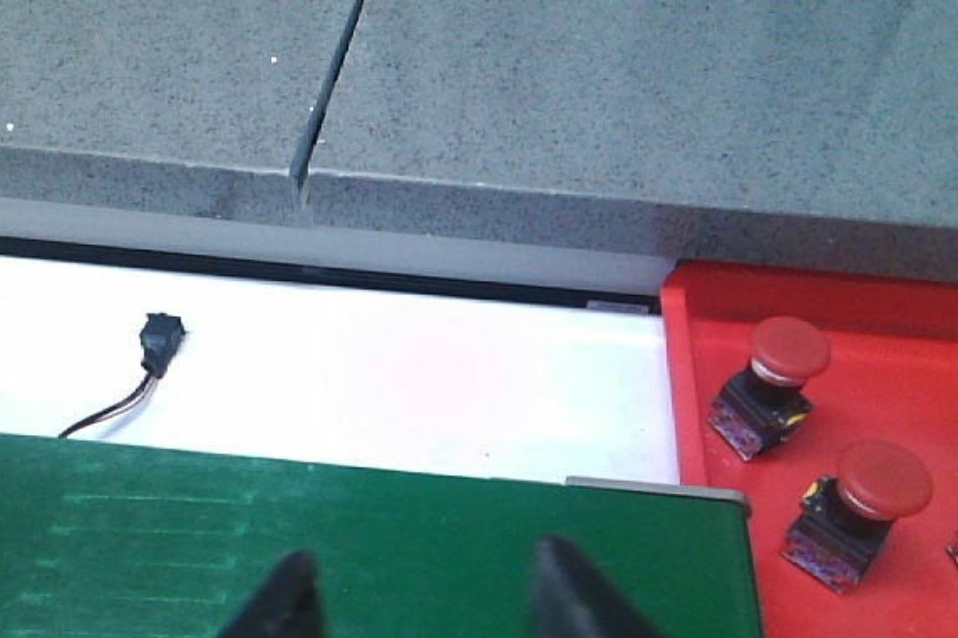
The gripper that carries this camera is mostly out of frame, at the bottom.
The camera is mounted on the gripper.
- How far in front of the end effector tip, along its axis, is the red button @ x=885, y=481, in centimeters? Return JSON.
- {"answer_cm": 21.7}
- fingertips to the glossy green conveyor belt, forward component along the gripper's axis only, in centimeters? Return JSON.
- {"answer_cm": 18.4}
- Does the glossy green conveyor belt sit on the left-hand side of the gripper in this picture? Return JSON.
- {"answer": true}
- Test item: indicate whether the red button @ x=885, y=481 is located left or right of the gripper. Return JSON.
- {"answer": "right"}
